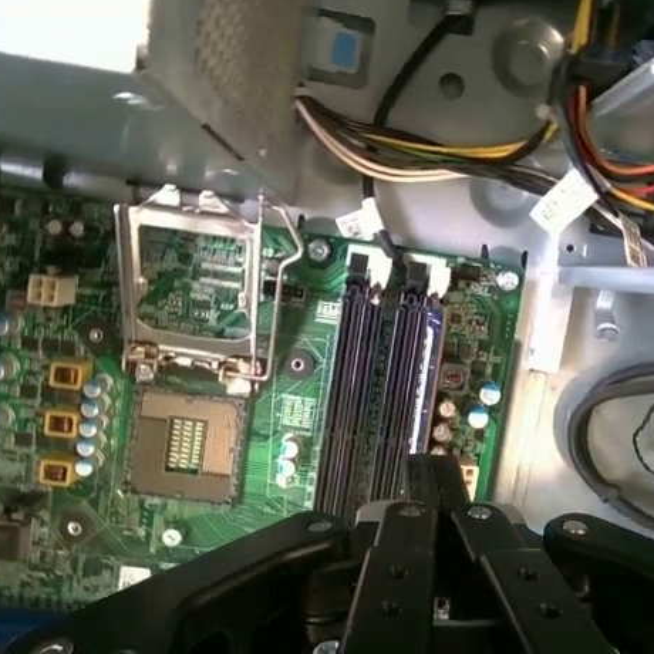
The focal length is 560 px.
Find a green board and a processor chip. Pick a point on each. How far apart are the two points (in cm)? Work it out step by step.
Green board: pixel (30, 539), depth ≈ 21.3 cm
Processor chip: pixel (185, 451), depth ≈ 21.3 cm
Gap across the image ≈ 6.9 cm
Depth gap = 21.3 − 21.3 = 0.0 cm
Straight-line distance = √(gap across the image² + depth gap²) = √(6.9² + 0.0²) = 6.9 cm
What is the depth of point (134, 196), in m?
0.207
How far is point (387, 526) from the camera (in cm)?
11.1
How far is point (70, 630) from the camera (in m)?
0.077
